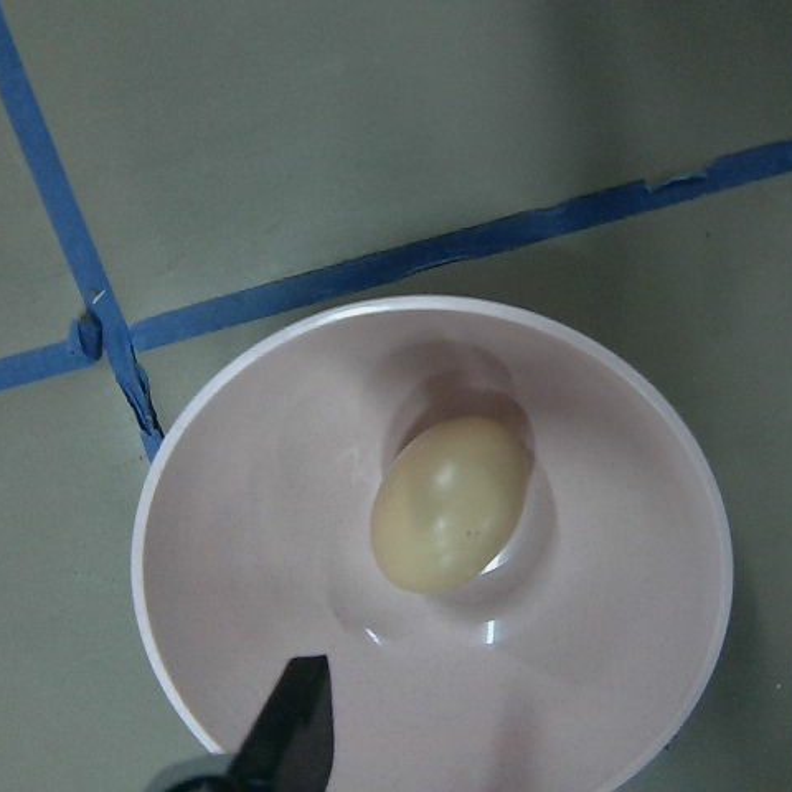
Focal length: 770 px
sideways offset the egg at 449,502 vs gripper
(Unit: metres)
0.027m to the left
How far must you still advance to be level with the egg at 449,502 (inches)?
2.3in
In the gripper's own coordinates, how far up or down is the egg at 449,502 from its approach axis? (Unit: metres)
0.022m up
